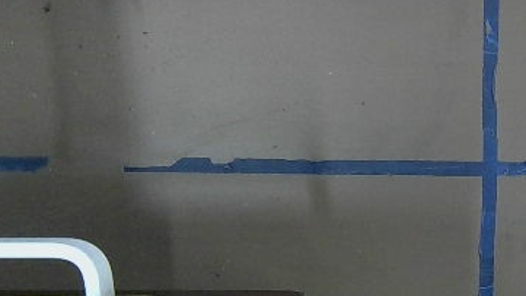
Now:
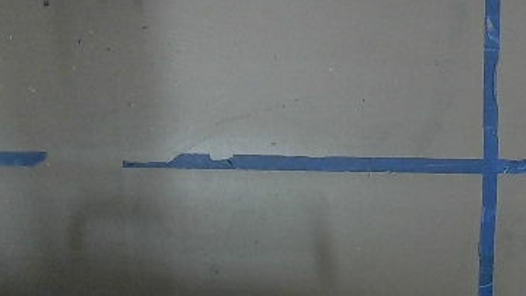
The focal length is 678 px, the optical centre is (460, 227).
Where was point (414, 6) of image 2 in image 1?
[413, 10]
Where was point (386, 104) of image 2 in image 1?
[386, 107]
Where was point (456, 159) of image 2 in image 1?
[456, 162]
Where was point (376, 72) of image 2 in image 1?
[376, 75]
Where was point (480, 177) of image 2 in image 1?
[479, 179]
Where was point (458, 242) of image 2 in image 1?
[458, 244]
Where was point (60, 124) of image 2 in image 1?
[61, 129]
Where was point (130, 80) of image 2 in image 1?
[131, 85]
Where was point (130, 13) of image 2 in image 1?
[130, 19]
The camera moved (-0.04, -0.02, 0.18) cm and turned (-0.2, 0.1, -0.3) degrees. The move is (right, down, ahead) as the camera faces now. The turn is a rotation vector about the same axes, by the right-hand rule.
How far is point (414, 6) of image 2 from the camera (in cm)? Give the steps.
Same point in image 1: (413, 10)
Lens distortion: small
With the camera's turn undone = (413, 10) rotated by (0.2, -0.1, 0.3) degrees = (413, 7)
Shift in x = 413 − 414 = -1 px, too small to triangulate
Estimated depth ≈ 44.4 cm
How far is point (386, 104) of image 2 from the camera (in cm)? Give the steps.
Same point in image 1: (386, 107)
Lens distortion: small
With the camera's turn undone = (386, 107) rotated by (0.2, -0.1, 0.3) degrees = (385, 104)
Shift in x = 385 − 386 = -1 px, too small to triangulate
Estimated depth ≈ 45.6 cm
